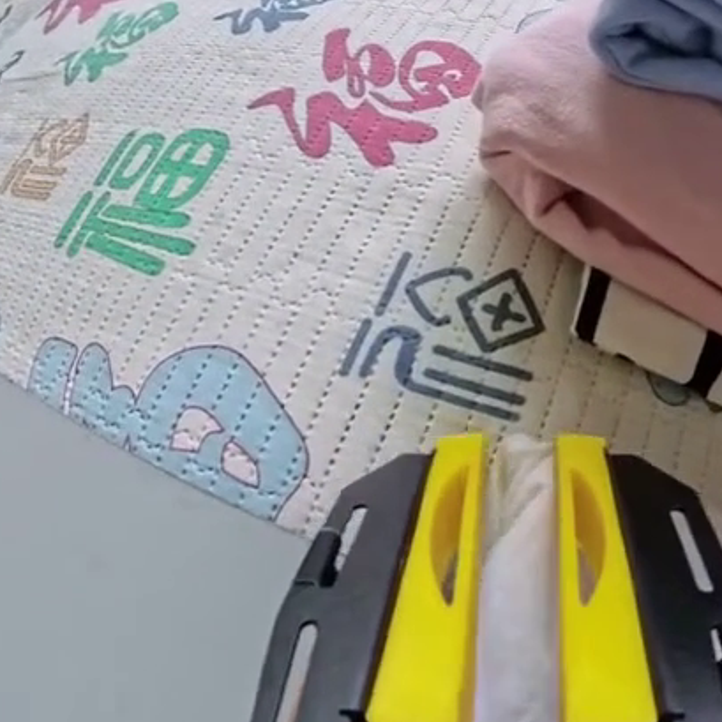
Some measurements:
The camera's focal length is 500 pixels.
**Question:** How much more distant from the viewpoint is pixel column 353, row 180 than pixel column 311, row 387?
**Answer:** 43 millimeters.

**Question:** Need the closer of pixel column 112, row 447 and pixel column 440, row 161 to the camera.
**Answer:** Pixel column 112, row 447.

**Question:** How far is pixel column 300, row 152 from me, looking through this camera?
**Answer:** 276 millimeters.

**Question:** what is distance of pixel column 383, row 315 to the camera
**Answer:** 224 millimeters.

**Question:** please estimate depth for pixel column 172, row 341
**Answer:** 243 millimeters.

